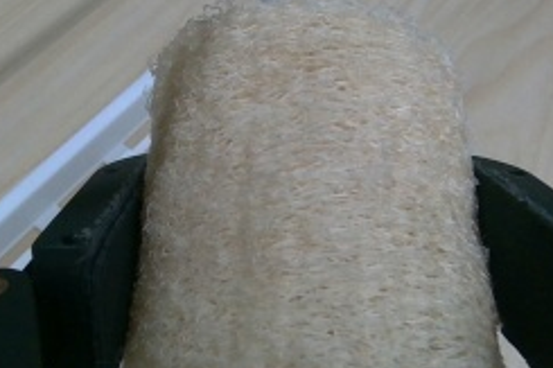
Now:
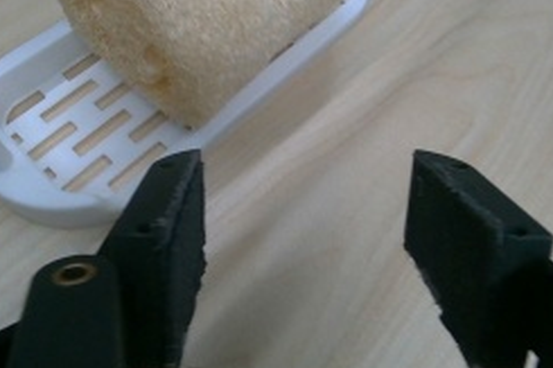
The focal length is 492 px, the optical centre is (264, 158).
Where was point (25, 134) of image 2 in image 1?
out of view
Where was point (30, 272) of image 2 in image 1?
out of view
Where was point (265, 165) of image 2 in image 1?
hidden
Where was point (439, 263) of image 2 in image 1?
on the gripper
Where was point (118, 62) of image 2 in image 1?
hidden
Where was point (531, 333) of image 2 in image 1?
on the gripper
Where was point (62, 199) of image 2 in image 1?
out of view
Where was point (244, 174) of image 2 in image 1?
out of view
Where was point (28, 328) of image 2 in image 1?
on the gripper
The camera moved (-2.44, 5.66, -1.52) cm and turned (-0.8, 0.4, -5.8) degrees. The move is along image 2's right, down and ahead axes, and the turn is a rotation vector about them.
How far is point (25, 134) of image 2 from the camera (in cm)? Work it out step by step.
Same point in image 1: out of view, so can't triangulate
Depth by eye ≈ 16.3 cm
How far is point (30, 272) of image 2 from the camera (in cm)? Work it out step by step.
Same point in image 1: out of view, so can't triangulate
Depth by eye ≈ 14.4 cm
